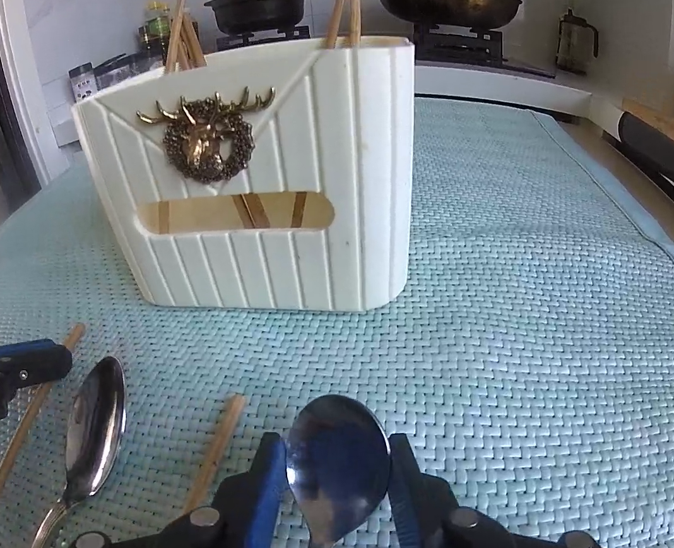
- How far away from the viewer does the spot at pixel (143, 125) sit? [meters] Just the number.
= 0.139
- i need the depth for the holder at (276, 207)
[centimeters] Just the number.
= 16.2
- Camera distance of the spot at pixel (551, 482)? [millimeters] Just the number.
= 115
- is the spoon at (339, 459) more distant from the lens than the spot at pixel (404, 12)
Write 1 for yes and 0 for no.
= 0
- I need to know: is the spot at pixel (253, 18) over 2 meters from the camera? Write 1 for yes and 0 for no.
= 0
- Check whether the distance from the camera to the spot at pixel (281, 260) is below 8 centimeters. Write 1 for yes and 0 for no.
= 0
